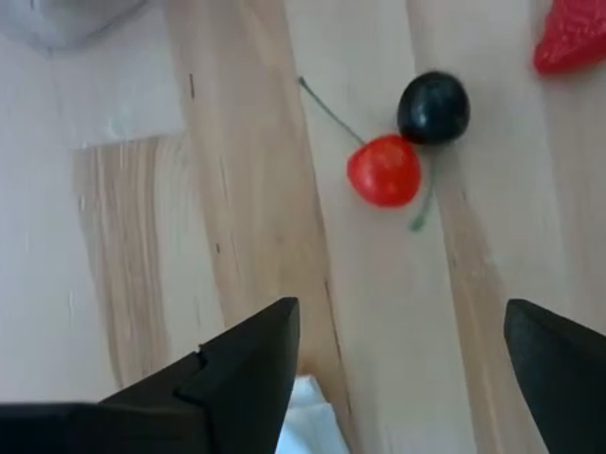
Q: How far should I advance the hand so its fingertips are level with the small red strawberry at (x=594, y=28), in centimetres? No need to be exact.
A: 6 centimetres.
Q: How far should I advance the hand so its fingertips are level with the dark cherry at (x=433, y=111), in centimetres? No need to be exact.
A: 5 centimetres.
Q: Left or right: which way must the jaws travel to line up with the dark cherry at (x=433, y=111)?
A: Right.
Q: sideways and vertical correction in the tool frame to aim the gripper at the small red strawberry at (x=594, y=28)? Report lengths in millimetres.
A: 64 millimetres right and 74 millimetres up.
